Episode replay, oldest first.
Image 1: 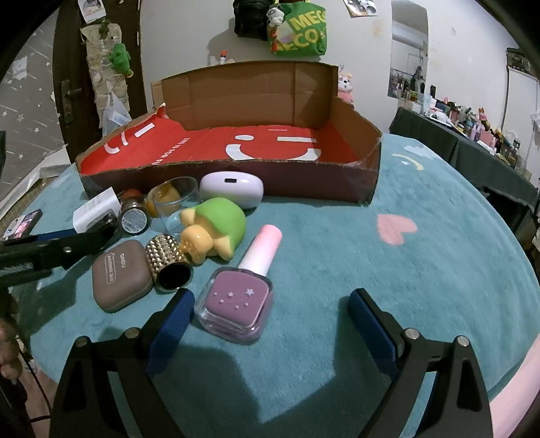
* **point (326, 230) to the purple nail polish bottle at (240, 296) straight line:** 9.1 cm
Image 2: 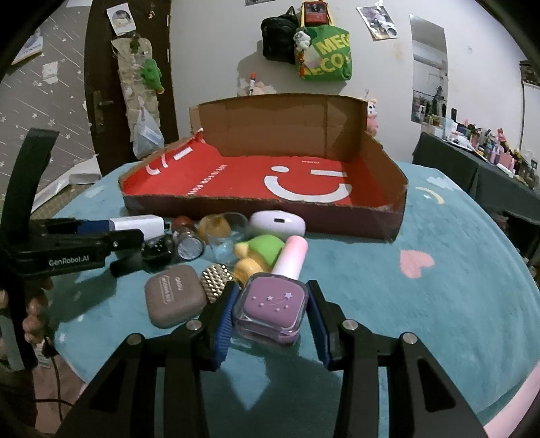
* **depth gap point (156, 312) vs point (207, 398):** 3.3 cm
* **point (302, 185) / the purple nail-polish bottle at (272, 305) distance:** 23.8 cm
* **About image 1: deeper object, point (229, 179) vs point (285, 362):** point (229, 179)
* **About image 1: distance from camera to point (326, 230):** 15.8 cm
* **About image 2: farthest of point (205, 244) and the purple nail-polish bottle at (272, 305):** point (205, 244)
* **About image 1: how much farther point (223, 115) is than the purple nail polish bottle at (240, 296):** 26.5 cm
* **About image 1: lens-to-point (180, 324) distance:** 8.8 cm
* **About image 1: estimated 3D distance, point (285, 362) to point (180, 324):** 5.5 cm
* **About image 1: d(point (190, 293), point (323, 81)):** 38.9 cm
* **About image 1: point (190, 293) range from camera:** 10.4 cm
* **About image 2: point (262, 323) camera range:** 9.1 cm
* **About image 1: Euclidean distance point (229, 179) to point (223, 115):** 30.3 cm
